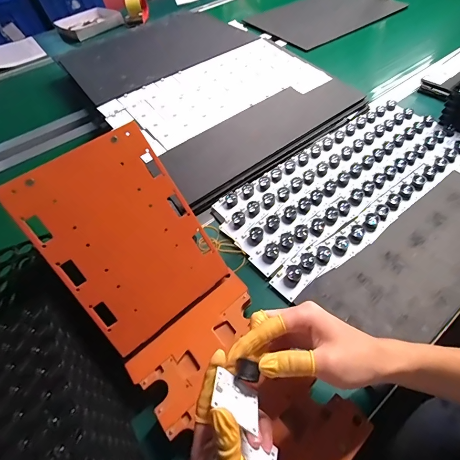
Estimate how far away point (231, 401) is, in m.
0.261
